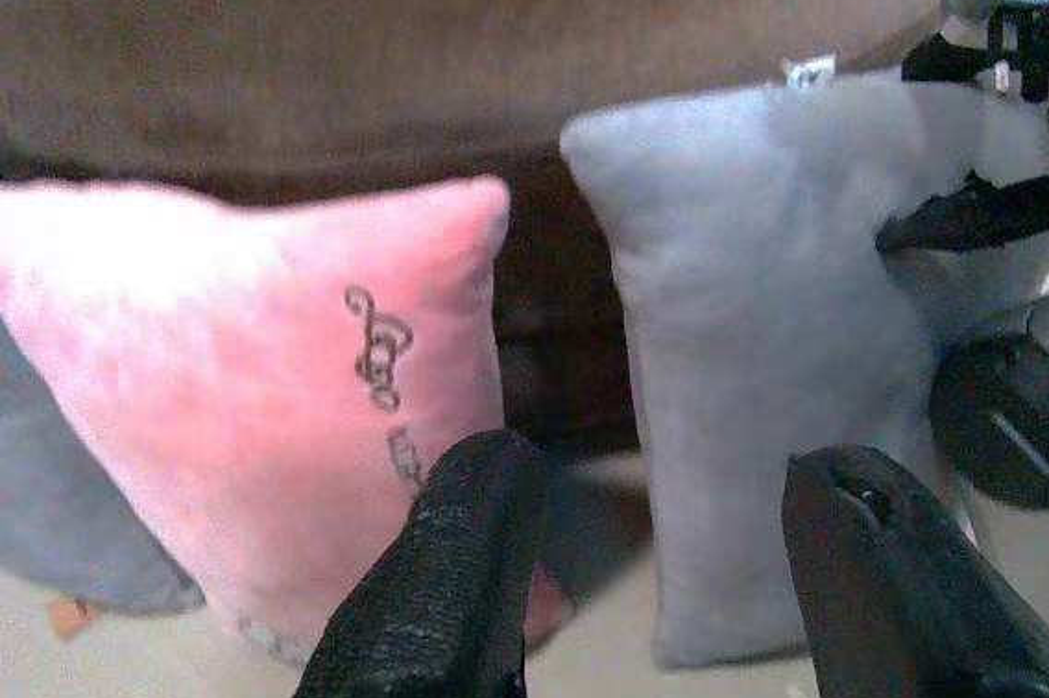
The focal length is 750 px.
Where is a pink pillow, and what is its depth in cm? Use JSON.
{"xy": [268, 372], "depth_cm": 34.3}
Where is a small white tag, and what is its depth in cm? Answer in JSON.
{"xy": [809, 72], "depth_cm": 32.1}
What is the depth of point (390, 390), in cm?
35.0
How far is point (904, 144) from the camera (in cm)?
31.7
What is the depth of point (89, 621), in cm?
62.7
